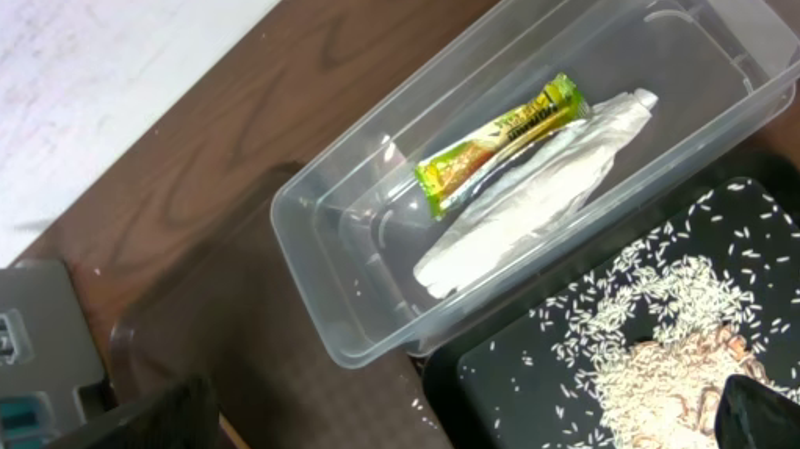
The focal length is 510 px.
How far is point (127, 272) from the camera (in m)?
0.532
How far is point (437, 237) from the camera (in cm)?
39.5
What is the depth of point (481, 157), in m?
0.369
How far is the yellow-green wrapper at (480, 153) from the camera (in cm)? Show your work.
Physical size ≈ 13.1 cm
Edges: (425, 193), (575, 87)
Size in pixels = √((575 - 425)² + (193 - 87)²) = 184 px
Depth = focal length · physical size / size in pixels = 510 · 13.1 / 184 = 36.3 cm
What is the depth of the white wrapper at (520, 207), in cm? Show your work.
Physical size ≈ 19.9 cm
Edges: (423, 284), (657, 101)
Size in pixels = √((657 - 423)² + (284 - 101)²) = 297 px
Depth = focal length · physical size / size in pixels = 510 · 19.9 / 297 = 34.2 cm
